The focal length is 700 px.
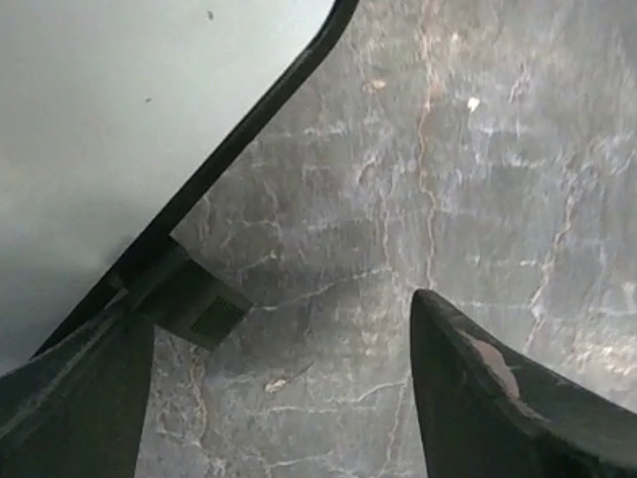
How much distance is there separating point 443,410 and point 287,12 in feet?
0.235

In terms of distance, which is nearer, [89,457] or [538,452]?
[538,452]

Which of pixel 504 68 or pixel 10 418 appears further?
pixel 504 68

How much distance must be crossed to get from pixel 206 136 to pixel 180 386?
0.213ft

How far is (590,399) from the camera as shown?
92 millimetres

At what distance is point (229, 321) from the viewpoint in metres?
0.144

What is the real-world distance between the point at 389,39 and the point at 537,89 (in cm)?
3.9

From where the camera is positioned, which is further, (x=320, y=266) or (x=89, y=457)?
(x=320, y=266)

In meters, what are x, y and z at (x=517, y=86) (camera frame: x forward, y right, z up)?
(0.163, 0.046, 0.035)

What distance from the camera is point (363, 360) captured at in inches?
6.73

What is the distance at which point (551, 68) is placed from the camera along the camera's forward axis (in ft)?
0.540

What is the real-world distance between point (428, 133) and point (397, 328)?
4.7cm

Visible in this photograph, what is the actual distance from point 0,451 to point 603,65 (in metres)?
0.152

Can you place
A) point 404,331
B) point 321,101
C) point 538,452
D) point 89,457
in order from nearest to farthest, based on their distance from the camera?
point 538,452
point 89,457
point 321,101
point 404,331

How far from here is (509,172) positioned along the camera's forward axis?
0.169 m

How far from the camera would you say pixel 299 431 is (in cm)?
17.1

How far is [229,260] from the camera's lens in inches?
6.12

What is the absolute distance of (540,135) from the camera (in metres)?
0.168

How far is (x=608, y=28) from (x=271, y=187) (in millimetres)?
88

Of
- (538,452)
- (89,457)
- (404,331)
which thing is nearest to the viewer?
(538,452)

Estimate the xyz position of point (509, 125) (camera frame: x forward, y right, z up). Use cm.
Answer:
(16.5, 4.5, 2.7)

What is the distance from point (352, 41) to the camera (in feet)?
0.493

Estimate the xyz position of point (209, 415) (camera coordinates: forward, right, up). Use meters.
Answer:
(0.164, -0.026, -0.041)
